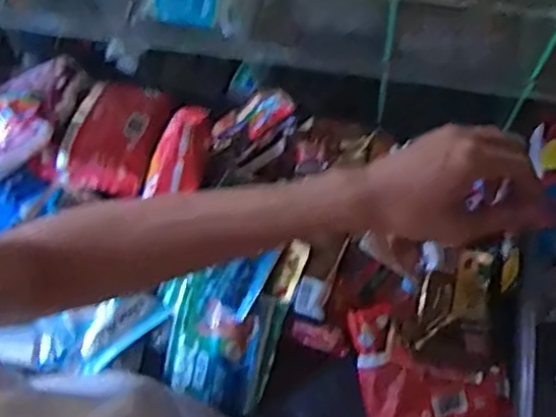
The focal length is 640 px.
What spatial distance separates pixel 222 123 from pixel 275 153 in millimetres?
84

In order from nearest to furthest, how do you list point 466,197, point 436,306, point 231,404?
point 466,197, point 436,306, point 231,404

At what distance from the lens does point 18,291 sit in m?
0.457

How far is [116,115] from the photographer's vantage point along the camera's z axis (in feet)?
2.184

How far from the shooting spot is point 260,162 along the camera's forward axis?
1.999 ft

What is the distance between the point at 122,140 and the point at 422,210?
13.36 inches

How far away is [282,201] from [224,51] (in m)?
0.214

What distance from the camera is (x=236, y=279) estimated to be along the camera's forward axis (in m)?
0.599

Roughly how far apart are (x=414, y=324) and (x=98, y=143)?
352 mm

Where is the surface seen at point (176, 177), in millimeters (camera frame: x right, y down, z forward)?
(-92, -29, 585)

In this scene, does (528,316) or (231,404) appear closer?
(528,316)

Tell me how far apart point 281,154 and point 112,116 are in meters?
0.187

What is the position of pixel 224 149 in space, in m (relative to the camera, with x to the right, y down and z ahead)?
(-0.052, -0.058, 0.619)

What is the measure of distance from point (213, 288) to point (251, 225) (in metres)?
0.149

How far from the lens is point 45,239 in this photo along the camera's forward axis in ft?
1.480

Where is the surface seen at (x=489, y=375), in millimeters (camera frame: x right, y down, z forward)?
(189, 149, 569)

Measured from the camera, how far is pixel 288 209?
47.1 centimetres

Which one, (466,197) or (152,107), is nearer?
(466,197)

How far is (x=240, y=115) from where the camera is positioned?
2.136ft

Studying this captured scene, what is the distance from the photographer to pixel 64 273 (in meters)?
0.461

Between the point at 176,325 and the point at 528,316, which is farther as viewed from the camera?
the point at 176,325

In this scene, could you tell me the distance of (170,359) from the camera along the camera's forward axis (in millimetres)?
619

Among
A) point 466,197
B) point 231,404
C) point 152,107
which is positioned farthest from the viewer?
point 152,107
